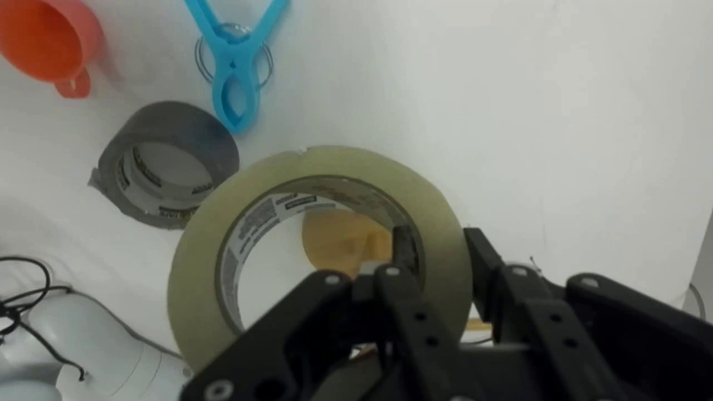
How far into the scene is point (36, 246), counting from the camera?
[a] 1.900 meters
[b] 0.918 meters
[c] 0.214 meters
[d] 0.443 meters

[d] 0.443 meters

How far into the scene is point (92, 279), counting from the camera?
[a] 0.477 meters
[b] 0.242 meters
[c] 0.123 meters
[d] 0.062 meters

[a] 0.477 meters

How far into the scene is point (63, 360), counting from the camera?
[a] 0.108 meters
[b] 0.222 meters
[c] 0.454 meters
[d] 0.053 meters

[c] 0.454 meters

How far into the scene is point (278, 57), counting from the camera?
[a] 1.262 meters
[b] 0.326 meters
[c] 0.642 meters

[b] 0.326 meters

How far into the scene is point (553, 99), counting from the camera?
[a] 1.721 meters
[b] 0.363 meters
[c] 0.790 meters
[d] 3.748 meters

[b] 0.363 meters

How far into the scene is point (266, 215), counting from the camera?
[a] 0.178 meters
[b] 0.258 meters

[a] 0.178 meters

